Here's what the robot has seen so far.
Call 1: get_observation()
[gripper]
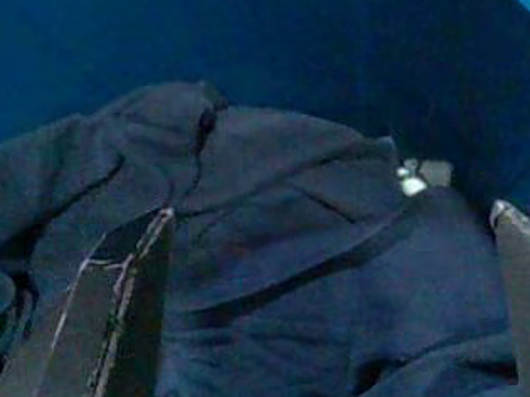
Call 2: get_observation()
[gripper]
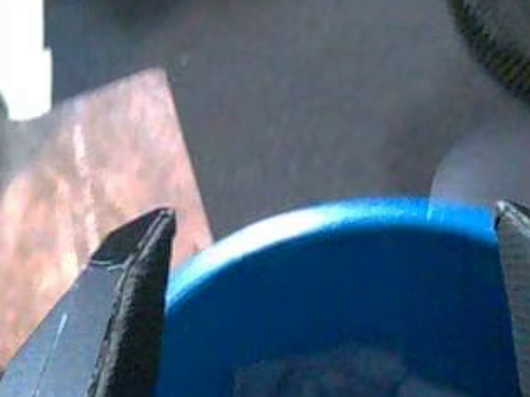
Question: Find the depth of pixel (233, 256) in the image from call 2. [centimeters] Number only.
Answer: 34.8

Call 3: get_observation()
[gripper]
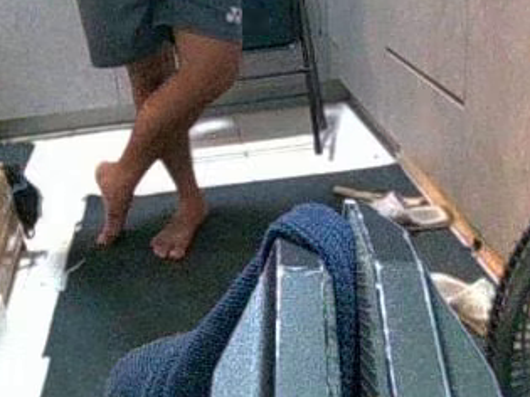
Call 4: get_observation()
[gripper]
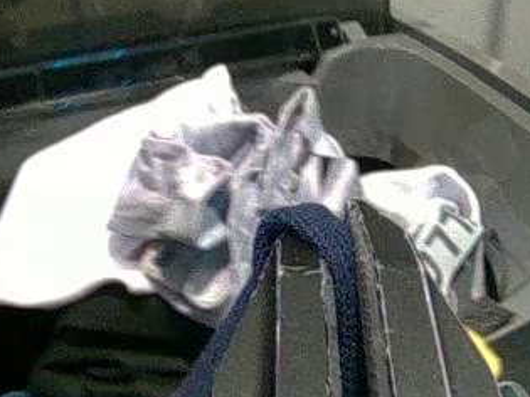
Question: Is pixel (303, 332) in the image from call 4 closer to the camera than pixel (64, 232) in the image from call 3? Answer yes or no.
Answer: Yes

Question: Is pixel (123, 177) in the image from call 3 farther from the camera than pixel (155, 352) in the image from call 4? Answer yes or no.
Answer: Yes

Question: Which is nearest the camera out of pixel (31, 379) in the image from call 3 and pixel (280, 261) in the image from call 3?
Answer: pixel (280, 261) in the image from call 3

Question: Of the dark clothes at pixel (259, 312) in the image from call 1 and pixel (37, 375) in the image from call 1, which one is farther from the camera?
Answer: dark clothes at pixel (259, 312) in the image from call 1

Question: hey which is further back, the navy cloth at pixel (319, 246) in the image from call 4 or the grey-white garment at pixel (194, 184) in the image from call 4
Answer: grey-white garment

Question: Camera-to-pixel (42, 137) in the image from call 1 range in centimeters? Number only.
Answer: 31.2

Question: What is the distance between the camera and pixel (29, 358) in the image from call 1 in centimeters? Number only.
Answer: 7.8

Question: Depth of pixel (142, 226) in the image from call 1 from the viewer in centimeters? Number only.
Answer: 10.2

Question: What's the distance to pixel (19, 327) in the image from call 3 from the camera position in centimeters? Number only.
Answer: 134.5

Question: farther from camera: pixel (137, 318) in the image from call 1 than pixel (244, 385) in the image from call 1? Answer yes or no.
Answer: No

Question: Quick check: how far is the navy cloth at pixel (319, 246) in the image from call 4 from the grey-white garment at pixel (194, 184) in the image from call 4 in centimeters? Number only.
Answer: 28.4

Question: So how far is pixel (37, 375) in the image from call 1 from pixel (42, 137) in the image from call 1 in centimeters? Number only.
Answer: 25.3

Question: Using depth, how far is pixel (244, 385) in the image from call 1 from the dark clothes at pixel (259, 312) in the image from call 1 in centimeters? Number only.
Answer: 3.1

